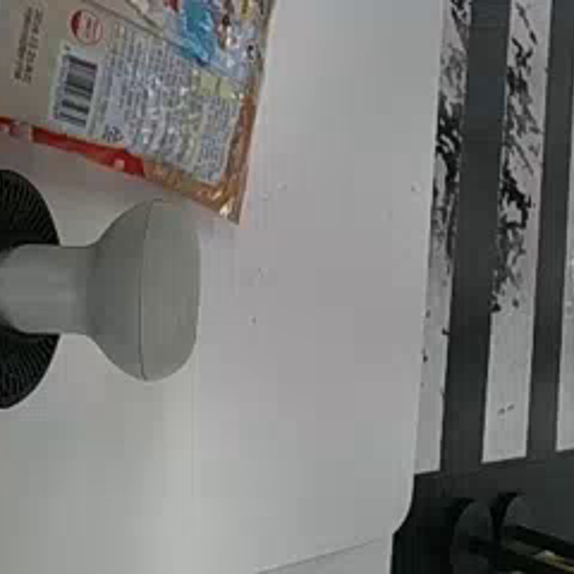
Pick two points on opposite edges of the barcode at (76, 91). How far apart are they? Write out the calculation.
Actual span: about 3.1 cm
Endpoints: (71, 124), (81, 60)
Apparent span = sqrt((81 - 71)^2 + (124 - 60)^2) = 65 px
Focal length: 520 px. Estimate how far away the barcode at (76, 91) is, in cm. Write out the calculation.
Depth = focal length * actual span / apparent span = 520 * 3.1 / 65 = 24.8 cm
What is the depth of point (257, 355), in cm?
37.6
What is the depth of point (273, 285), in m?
0.385
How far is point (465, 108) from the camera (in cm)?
201.5
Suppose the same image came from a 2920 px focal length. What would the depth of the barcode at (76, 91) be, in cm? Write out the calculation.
Depth = focal length * actual span / apparent span = 2920 * 3.1 / 65 = 139.3 cm
